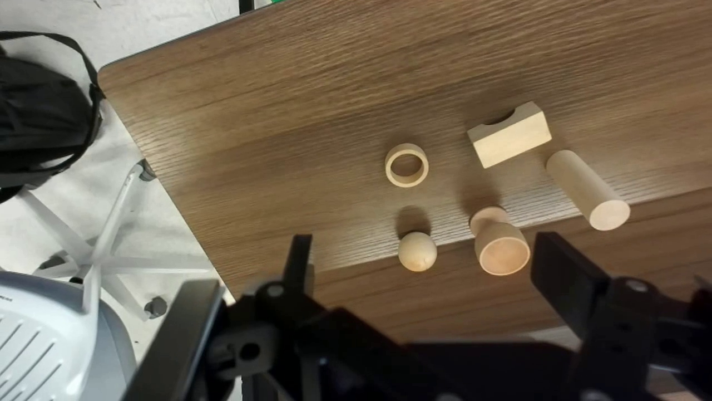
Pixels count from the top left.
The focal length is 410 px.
Prompt: Give me the width of the arched block, please. Tell me briefly.
Response: Probably around 1.3 inches.

Prompt: Based on this photo, what's the distance between the upright cylinder peg at pixel column 588, row 189 and the arched block at pixel column 510, row 135? Tell me briefly.
Response: Looks like 3.0 inches.

